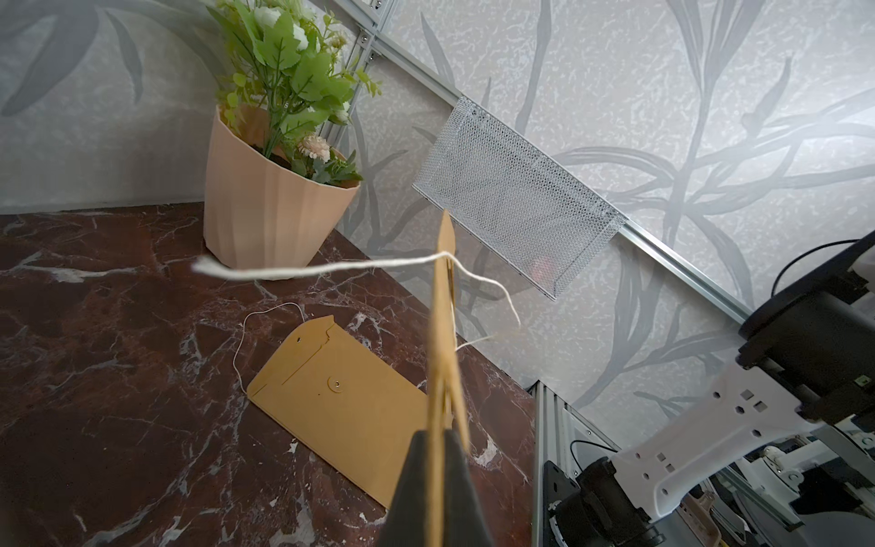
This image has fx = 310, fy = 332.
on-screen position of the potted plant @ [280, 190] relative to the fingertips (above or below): above
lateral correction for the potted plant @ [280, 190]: 19.3 centimeters to the left
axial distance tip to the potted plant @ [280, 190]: 32.3 centimeters
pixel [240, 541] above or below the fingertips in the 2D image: below
